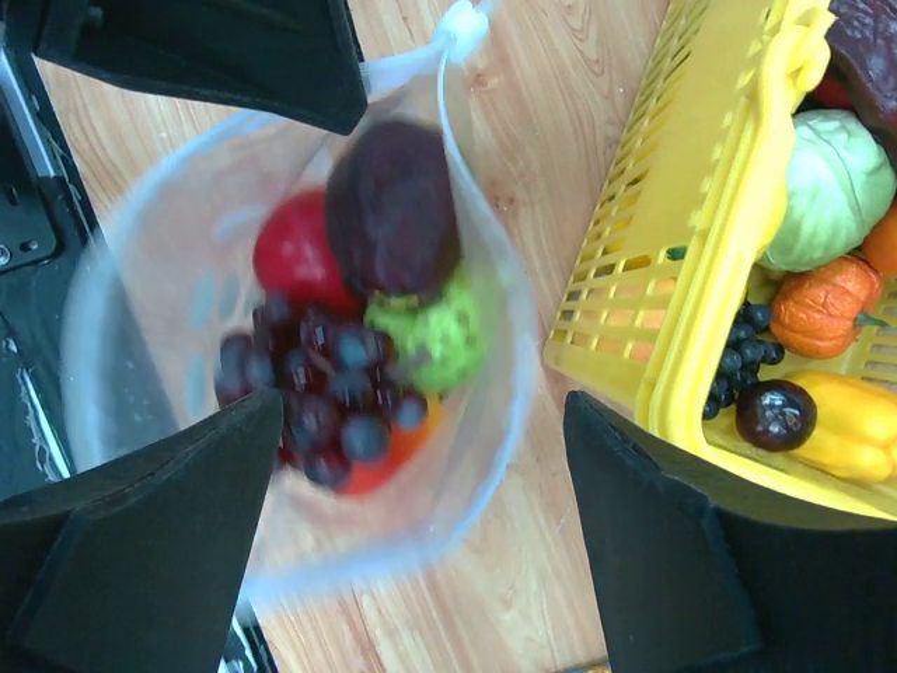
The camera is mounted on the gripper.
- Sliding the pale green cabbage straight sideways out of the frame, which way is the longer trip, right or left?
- Left
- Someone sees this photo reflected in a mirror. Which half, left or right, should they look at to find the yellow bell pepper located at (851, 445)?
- Left
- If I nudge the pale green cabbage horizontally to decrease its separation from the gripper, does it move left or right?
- Left
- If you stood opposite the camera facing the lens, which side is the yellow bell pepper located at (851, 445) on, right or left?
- Left
